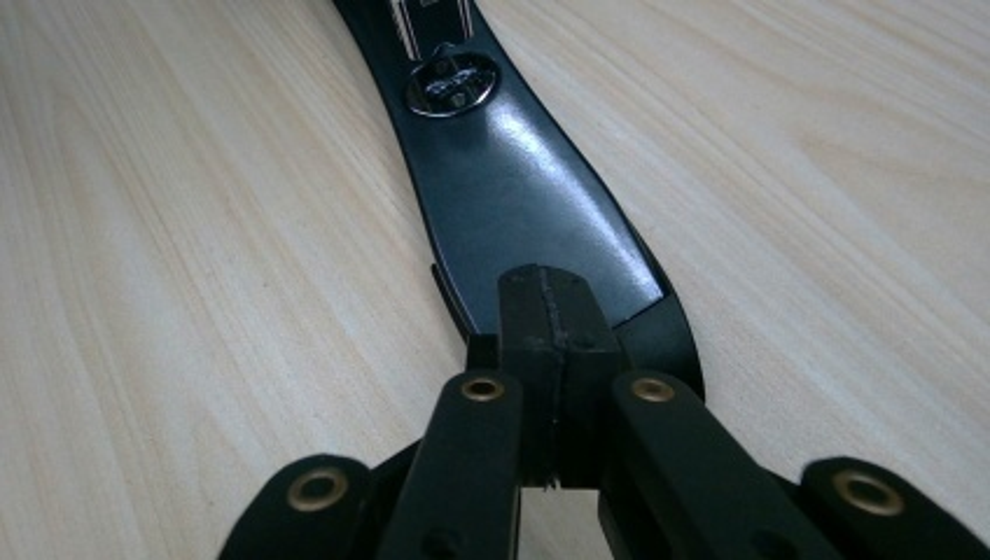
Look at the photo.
How far away does the round silver emblem at x=454, y=82 sit from the point where this was shot?
[A] 6 in
[B] 4 in
[A] 6 in

will need to grip the round silver emblem at x=454, y=82, how wide is it
Use inches. No need to be exact.
1 in

